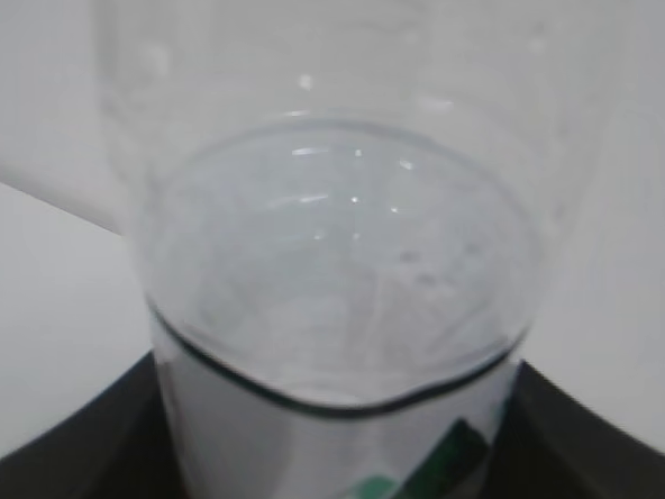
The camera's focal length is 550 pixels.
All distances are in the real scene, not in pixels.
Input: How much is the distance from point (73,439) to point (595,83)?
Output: Close to 32.4 cm.
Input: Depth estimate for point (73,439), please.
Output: Around 7.6 cm.
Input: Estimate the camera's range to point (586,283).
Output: It's roughly 36.5 cm from the lens.
